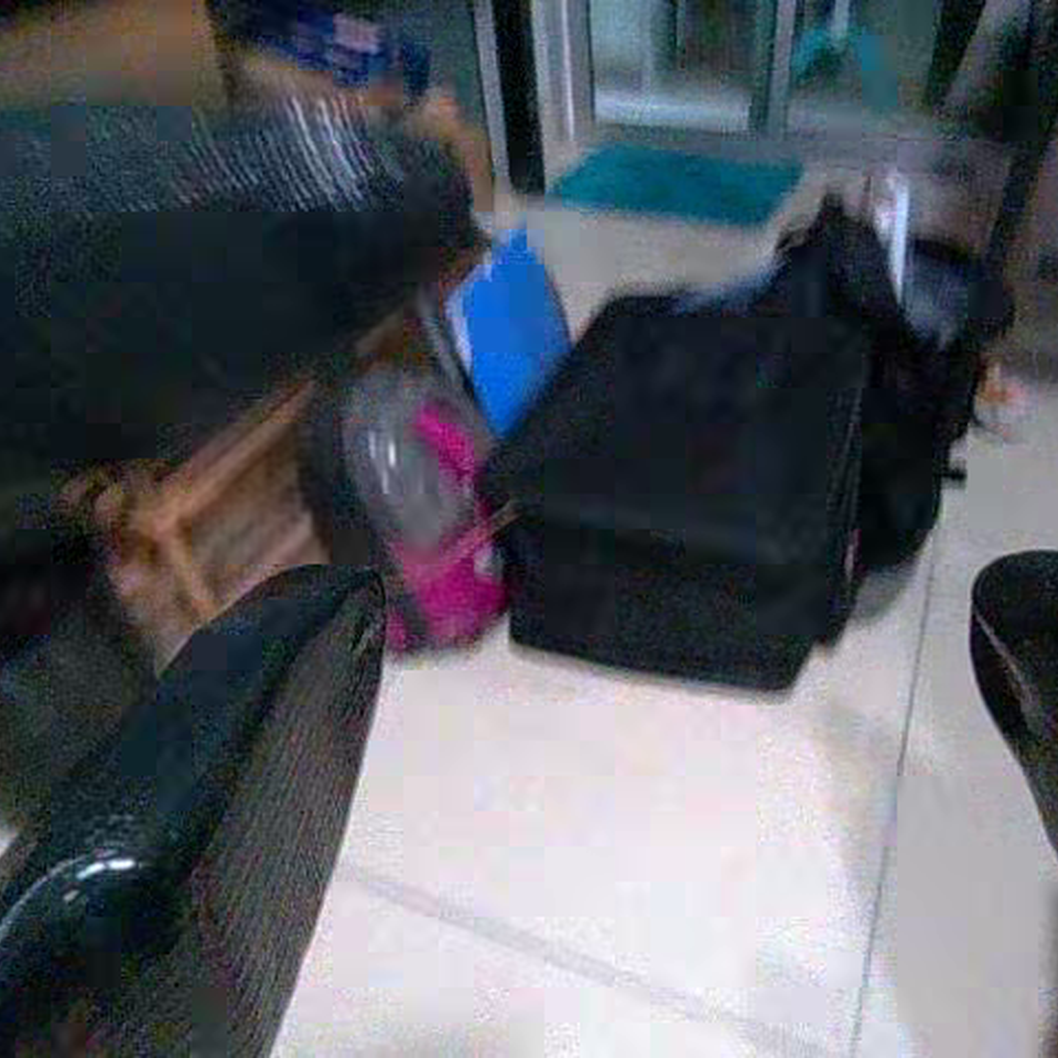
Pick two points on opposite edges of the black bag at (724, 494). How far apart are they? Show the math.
Real span ≈ 36.3 cm
Edge pixels: (490, 465), (853, 510)
Apparent span = √((853 - 490)² + (510 - 465)²) = 366 px
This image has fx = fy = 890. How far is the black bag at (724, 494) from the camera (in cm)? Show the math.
Depth = focal length · real span / apparent span = 890 · 36.3 / 366 = 88.3 cm
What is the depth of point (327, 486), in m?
0.879
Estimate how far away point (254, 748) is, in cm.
6.5
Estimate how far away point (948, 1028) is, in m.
0.710
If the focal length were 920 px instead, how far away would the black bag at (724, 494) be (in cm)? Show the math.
Depth = focal length · real span / apparent span = 920 · 36.3 / 366 = 91.2 cm
